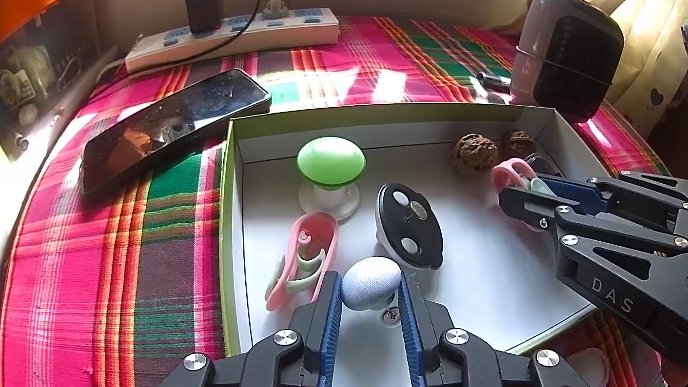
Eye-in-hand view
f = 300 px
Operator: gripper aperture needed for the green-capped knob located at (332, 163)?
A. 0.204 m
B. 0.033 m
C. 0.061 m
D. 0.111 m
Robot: B
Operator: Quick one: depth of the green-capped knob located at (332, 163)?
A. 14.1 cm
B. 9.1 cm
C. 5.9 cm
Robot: A
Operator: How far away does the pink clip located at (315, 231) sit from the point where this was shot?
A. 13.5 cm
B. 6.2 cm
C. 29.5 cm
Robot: A
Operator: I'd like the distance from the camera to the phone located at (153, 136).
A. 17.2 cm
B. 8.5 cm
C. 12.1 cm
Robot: A
